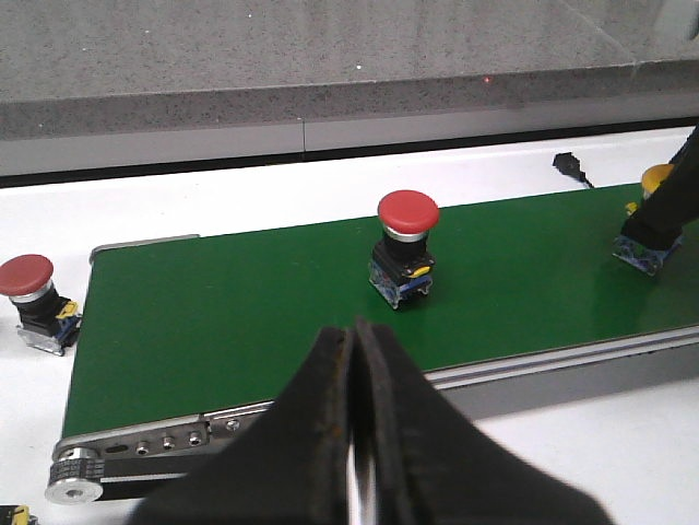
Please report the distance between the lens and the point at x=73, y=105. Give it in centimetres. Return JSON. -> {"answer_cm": 51.1}
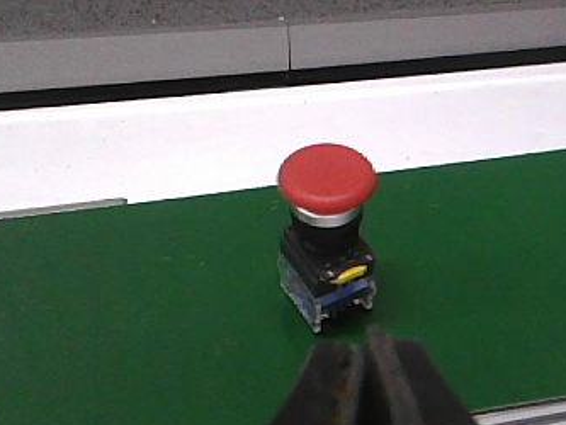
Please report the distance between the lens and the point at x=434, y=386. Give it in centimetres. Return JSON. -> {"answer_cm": 10.1}
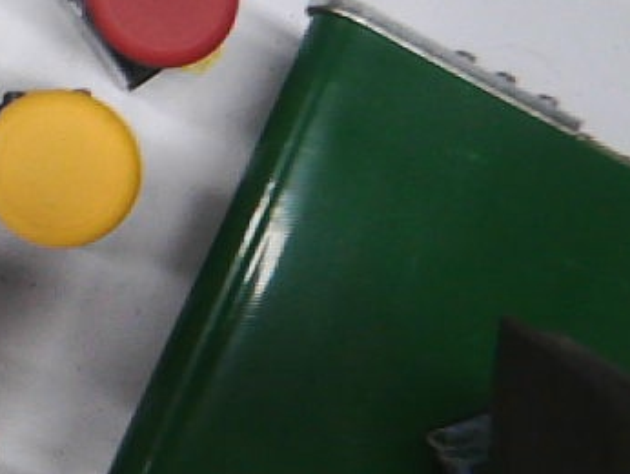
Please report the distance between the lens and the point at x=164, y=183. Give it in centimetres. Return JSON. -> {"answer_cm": 29.0}
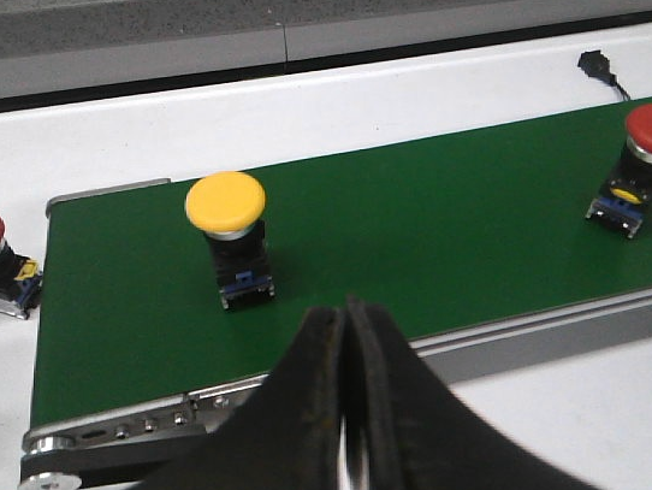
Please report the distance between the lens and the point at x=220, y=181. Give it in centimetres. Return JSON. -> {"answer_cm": 28.2}
